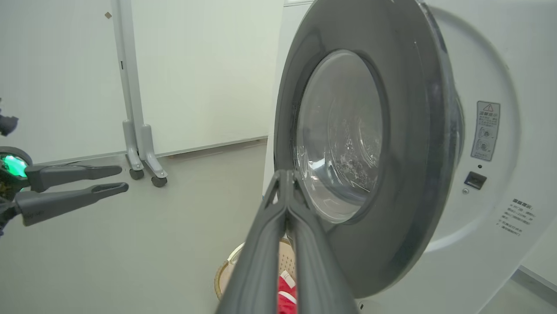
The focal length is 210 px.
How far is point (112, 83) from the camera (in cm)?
88.2
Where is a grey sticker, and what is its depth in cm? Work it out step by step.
Pixel: (487, 130)
Edge pixels: (482, 159), (489, 102)
Size in pixels = sqrt((489 - 482)**2 + (159 - 102)**2) = 57 px
Actual size ~ 7.7 cm
Depth = focal length * actual size / size in pixels = 210 * 7.7 / 57 = 28.4 cm
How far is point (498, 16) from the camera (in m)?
0.24
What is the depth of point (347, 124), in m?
0.46
